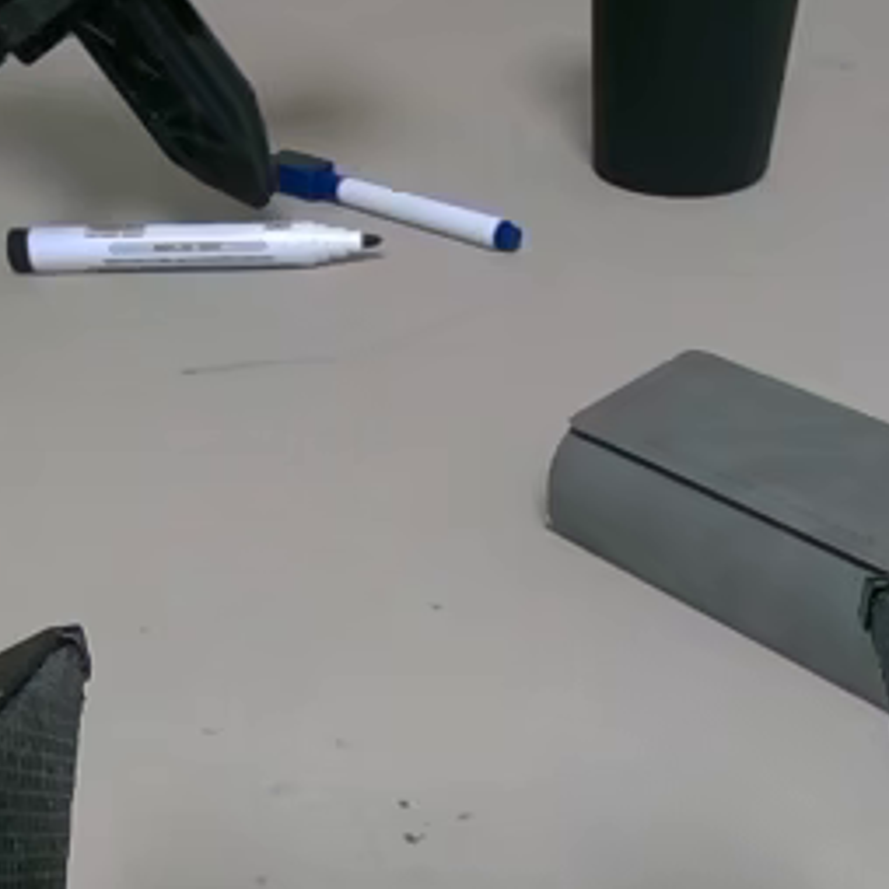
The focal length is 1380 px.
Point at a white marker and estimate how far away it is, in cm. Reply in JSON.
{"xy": [47, 250], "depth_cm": 40.2}
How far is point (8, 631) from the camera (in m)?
0.277
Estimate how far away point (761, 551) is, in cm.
25.6
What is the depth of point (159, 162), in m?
0.473
